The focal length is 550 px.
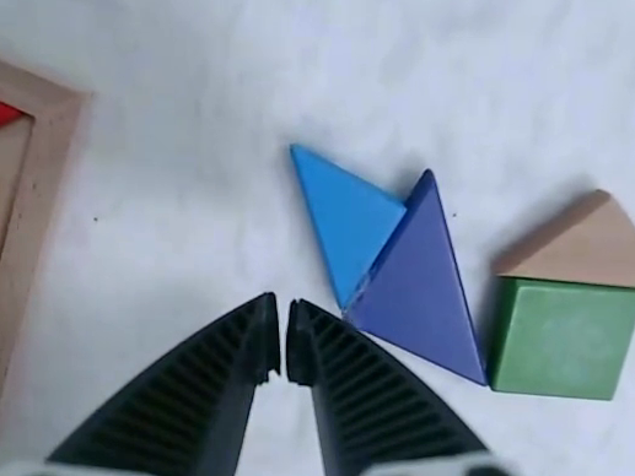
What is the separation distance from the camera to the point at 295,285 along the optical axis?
0.158 m

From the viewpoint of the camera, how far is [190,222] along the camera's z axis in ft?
0.502

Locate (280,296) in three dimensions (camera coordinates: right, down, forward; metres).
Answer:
(-0.011, 0.017, 0.159)

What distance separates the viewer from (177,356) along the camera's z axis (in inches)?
4.32

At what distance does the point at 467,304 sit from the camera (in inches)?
5.96

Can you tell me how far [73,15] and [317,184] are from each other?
7.4 centimetres

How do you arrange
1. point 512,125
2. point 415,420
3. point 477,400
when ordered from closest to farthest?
point 415,420 < point 512,125 < point 477,400

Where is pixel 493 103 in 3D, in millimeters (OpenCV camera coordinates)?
(44, -34, 141)

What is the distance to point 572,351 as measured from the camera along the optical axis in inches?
6.06

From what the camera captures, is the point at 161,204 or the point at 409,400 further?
the point at 161,204

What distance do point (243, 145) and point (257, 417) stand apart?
0.085 meters

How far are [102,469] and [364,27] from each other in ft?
0.362

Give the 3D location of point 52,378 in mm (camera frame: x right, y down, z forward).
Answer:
(-82, 43, 170)

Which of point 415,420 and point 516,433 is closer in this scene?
point 415,420

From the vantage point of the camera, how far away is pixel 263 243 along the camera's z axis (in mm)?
154

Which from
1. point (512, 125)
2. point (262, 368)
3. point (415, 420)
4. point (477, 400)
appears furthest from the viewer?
point (477, 400)

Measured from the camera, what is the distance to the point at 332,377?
0.347 feet

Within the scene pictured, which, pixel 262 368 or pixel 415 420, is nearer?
pixel 415 420

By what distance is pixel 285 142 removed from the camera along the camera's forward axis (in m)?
0.145

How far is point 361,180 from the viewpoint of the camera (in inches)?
5.52

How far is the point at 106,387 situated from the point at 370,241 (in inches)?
3.74

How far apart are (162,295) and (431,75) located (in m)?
0.096

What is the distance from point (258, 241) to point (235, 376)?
55 millimetres
